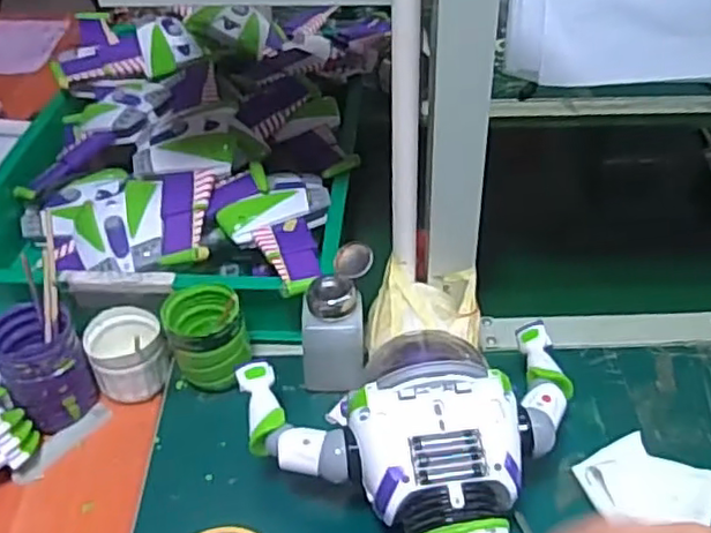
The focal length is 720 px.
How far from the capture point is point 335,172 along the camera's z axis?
74.6 cm

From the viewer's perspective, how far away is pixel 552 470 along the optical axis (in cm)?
57.8

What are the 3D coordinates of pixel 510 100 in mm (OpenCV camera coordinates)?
(220, -235, 1013)

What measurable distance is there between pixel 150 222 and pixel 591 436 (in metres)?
0.443

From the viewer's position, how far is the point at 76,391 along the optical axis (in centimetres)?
60.8

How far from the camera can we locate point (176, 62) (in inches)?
34.38

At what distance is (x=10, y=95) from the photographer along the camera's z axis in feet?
3.593

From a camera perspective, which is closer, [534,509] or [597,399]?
[534,509]

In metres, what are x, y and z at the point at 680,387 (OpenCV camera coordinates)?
(0.293, 0.109, 0.637)

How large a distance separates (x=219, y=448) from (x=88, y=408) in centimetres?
12.6

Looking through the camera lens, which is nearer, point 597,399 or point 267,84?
point 597,399

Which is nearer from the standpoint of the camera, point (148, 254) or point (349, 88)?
point (148, 254)

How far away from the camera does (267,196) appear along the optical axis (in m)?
0.702

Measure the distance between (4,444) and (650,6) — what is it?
570 mm

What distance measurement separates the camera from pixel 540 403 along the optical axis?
53.7 centimetres

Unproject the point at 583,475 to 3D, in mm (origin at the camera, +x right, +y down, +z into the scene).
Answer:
(179, 164, 557)

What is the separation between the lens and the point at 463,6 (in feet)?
1.530

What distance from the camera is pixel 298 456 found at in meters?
0.507

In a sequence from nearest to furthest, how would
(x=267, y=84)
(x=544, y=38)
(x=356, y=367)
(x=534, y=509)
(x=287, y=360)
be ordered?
(x=544, y=38)
(x=534, y=509)
(x=356, y=367)
(x=287, y=360)
(x=267, y=84)

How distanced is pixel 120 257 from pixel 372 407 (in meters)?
0.307

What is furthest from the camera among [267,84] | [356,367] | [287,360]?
[267,84]

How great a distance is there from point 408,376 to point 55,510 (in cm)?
30.0

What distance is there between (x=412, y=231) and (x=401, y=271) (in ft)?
0.121
